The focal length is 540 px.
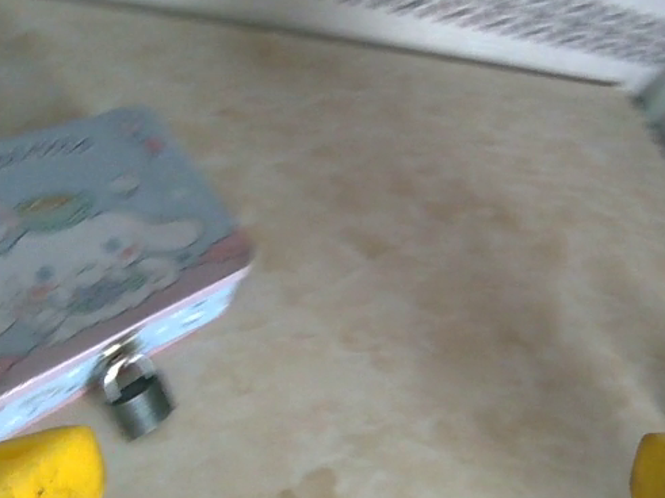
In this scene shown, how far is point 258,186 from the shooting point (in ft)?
1.434

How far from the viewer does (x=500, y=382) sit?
1.378 feet

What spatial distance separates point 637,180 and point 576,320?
0.269m

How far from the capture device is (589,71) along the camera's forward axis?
72.3 centimetres

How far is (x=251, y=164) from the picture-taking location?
446mm

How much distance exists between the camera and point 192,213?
31.6cm

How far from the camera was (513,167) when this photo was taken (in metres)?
0.570

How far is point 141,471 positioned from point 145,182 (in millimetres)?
166

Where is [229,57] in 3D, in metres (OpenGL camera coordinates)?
(-0.094, 0.177, -0.501)

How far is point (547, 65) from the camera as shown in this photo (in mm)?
697

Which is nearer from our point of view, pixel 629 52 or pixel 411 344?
pixel 411 344

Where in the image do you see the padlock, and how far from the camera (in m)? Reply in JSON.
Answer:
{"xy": [140, 397], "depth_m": 0.300}

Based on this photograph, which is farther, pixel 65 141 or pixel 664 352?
pixel 664 352

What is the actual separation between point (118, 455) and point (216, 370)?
2.93 inches

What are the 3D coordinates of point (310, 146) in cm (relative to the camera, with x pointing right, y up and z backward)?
(-1.9, 9.1, -48.0)

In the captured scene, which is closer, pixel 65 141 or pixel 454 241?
pixel 65 141

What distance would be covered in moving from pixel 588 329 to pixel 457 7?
14.62 inches

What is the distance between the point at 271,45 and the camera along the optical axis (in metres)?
0.530
